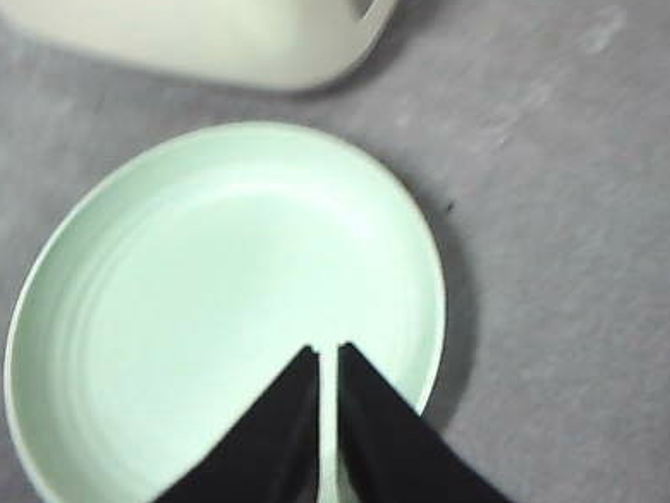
the plate near (x=219, y=303) sideways distance from gripper - 2.0 inches to the left.
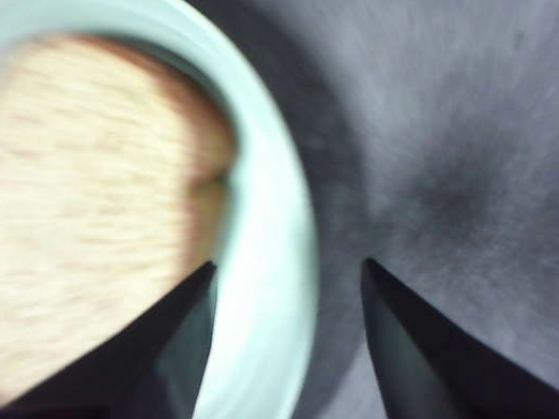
the plated slice near (x=74, y=214) sideways distance from gripper - 3.0 inches to the left.
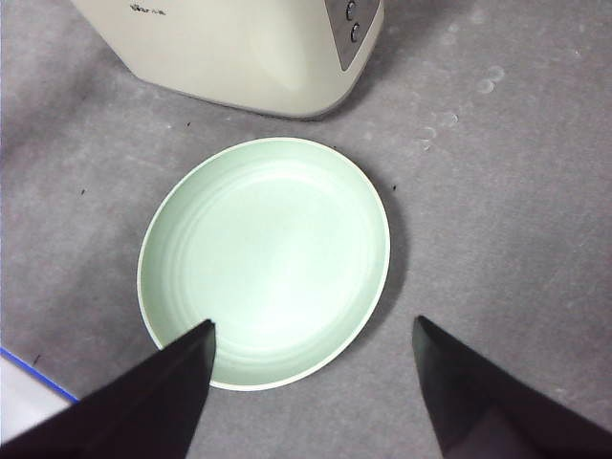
the plate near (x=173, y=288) sideways distance from gripper - 4.4 inches to the left.
